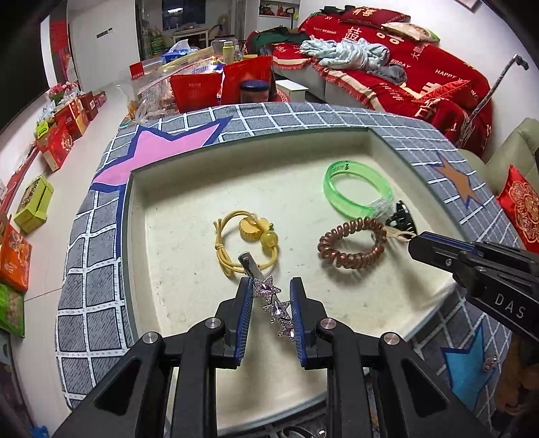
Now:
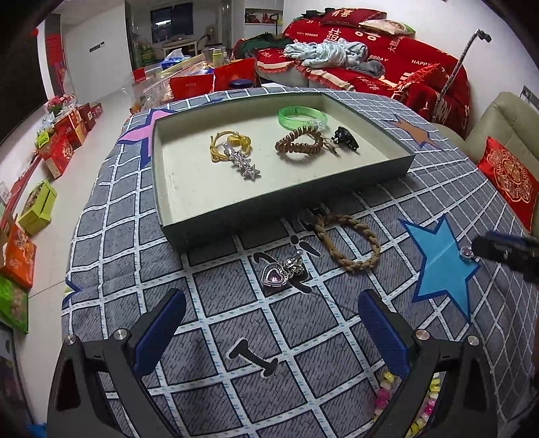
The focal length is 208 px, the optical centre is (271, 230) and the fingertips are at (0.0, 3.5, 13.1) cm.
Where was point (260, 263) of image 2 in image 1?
[291, 436]
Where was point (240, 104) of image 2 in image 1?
[260, 145]
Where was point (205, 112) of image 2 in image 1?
[207, 157]
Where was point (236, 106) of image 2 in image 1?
[254, 148]
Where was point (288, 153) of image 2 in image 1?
[337, 267]
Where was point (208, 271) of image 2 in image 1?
out of view
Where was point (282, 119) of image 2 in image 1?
[328, 189]
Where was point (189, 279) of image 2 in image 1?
out of view
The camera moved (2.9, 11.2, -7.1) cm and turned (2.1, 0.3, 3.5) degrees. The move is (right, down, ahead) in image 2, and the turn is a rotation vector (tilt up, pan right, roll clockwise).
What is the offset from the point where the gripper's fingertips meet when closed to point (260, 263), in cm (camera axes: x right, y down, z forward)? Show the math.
Match in image 1: (291, 436)
Lens distortion: too large to triangulate
Estimated depth ≈ 15.0 cm
Right of the camera = (x - centre x) · depth / focal length = (260 - 271) · 15.0 / 208 = -0.8 cm
Down from the camera = (y - centre y) · depth / focal length = (263 - 230) · 15.0 / 208 = 2.4 cm
Offset = (right, down, depth) - fingertips = (-0.8, 2.4, 15.0) - (0.0, 3.5, 13.1) = (-0.8, -1.1, 1.9) cm
Is that point where the fingertips would close? no
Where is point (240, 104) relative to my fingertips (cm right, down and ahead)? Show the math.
Match in image 1: (260, 145)
Lens distortion: too large to triangulate
Estimated depth ≈ 26.8 cm
Right of the camera ≈ -4.8 cm
Down from the camera ≈ -18.9 cm
Offset = (right, down, depth) - fingertips = (-4.8, -18.9, 26.8) - (0.0, 3.5, 13.1) = (-4.8, -22.4, 13.7) cm
Is that point where the fingertips would close? no
